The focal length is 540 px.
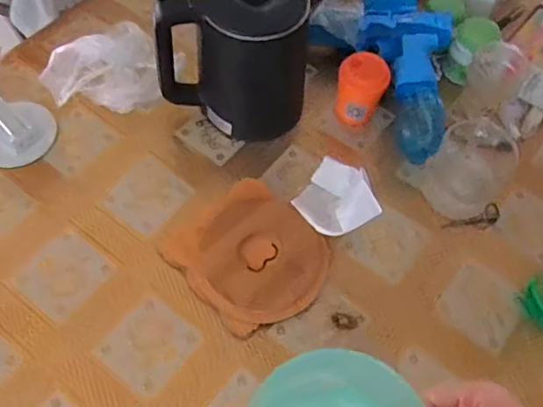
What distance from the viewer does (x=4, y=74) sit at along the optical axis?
0.707 metres

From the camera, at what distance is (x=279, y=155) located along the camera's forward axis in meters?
0.660

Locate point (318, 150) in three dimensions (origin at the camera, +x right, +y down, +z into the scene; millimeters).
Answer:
(59, -66, 669)

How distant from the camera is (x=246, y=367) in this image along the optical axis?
53.1 centimetres

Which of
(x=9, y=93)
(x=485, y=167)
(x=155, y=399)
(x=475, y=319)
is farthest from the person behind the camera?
(x=9, y=93)

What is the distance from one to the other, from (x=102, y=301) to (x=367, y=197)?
0.296m

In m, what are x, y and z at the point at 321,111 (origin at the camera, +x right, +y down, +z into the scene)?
(0.064, -0.118, 0.696)

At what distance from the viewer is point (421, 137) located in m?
0.600

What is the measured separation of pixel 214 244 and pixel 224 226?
0.024 metres

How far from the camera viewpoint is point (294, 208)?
60.1 centimetres

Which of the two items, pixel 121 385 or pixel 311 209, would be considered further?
pixel 311 209

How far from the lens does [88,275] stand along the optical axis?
0.571m

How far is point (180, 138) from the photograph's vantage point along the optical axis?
2.185 ft

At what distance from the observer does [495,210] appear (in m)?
0.623

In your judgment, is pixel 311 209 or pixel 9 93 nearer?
pixel 311 209

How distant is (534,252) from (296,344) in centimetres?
29.1

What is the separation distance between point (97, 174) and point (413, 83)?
0.384m

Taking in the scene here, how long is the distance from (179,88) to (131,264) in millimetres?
214

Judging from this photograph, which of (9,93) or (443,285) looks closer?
(443,285)

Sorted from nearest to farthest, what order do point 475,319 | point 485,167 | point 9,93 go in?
point 475,319 → point 485,167 → point 9,93

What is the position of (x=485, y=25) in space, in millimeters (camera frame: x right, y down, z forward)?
(268, -223, 677)

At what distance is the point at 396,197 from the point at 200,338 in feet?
0.916

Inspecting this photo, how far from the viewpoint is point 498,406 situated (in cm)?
32.8
